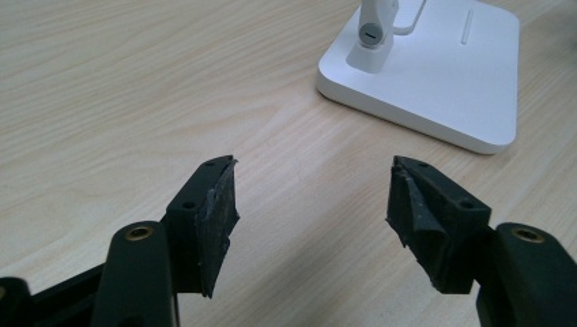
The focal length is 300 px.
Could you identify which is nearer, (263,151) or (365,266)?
(365,266)

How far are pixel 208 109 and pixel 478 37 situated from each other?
205mm

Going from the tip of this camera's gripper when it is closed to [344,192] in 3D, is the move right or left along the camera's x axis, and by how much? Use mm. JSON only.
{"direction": "right", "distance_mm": 20}

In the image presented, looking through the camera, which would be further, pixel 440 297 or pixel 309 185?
pixel 309 185

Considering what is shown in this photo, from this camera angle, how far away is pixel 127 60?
0.690 feet

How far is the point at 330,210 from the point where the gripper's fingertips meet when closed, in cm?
3.9

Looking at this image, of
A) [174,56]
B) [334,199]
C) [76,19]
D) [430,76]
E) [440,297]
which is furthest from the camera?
[76,19]

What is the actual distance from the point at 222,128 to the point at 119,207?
0.069 meters

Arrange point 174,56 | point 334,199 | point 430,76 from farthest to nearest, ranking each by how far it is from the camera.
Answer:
point 174,56 → point 430,76 → point 334,199

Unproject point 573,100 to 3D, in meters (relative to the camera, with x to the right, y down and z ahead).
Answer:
(0.197, -0.044, 0.203)

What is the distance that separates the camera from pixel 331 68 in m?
0.186

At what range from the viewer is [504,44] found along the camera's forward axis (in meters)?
0.218

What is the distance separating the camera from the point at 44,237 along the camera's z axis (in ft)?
0.442

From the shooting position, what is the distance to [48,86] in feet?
0.631

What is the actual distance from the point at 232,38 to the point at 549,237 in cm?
22.6

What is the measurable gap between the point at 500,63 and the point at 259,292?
8.54 inches

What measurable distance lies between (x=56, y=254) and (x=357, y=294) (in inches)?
5.26

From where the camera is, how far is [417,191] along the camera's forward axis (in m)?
0.086

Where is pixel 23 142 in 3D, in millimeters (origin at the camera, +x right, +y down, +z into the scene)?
(-149, -12, 165)

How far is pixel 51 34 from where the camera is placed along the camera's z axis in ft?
0.739

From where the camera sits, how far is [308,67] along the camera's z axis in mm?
213

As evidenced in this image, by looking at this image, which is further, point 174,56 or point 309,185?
point 174,56

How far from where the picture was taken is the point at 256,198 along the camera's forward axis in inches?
5.90

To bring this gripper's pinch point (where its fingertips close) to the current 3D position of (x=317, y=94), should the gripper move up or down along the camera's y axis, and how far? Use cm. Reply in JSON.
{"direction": "up", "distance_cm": 5.3}

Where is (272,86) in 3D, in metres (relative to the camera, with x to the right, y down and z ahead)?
(-0.010, -0.052, 0.200)

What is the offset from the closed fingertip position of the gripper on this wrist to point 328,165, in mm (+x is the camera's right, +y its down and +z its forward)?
(13, -7, 50)

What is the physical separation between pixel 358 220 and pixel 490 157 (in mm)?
93
